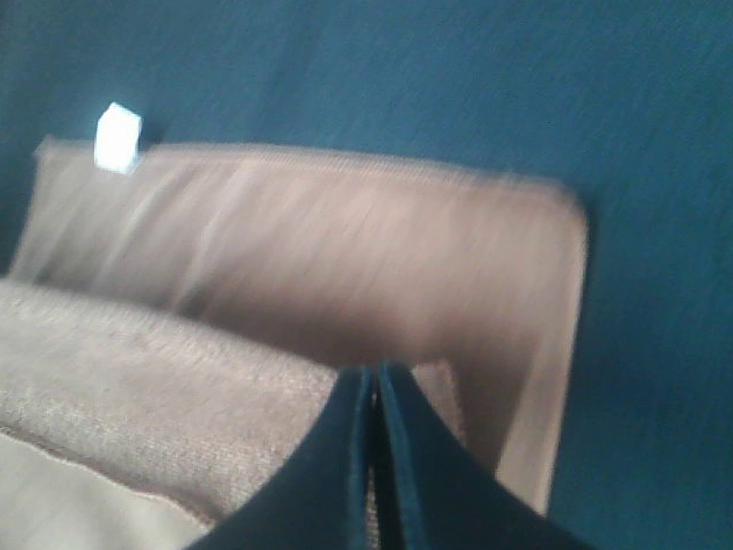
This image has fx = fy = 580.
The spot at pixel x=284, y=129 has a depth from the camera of 30.6 cm.
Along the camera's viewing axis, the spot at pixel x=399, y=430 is 9.0 cm out.
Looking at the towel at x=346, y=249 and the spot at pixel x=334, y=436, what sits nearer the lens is the spot at pixel x=334, y=436.
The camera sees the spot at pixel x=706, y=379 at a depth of 20.5 cm.
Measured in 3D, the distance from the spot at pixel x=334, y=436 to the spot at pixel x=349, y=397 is 1.3 cm.
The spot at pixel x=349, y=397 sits 10.1 cm from the camera.
